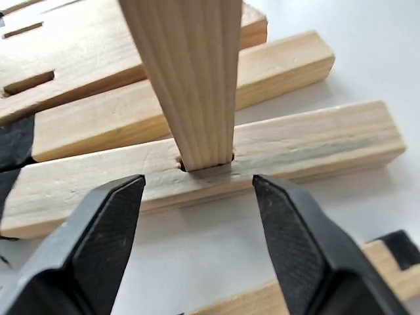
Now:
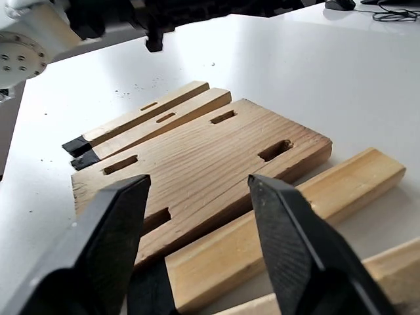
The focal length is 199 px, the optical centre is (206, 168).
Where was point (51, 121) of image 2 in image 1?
out of view
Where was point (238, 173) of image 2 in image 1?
hidden
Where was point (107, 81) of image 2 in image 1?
out of view
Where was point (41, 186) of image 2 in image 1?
out of view
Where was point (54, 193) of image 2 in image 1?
out of view
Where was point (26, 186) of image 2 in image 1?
out of view
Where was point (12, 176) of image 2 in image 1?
out of view
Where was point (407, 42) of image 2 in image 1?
out of view
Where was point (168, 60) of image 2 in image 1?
out of view
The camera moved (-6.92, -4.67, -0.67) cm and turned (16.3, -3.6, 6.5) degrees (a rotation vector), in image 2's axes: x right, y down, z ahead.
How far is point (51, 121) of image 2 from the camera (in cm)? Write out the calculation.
Match in image 1: out of view, so can't triangulate
Estimated depth ≈ 34.9 cm
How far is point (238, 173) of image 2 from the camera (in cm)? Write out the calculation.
Match in image 1: hidden, so can't triangulate
Estimated depth ≈ 17.9 cm
